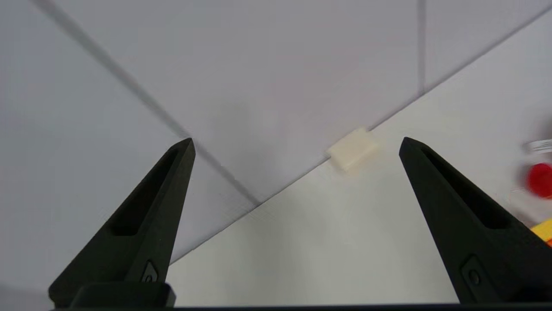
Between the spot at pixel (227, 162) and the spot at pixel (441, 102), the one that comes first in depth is the spot at pixel (227, 162).
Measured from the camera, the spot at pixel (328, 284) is forty-four centimetres away.
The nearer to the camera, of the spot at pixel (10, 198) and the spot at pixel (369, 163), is the spot at pixel (10, 198).
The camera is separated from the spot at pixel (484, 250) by seven centimetres.
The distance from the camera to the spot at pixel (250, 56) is thirty-seven centimetres.
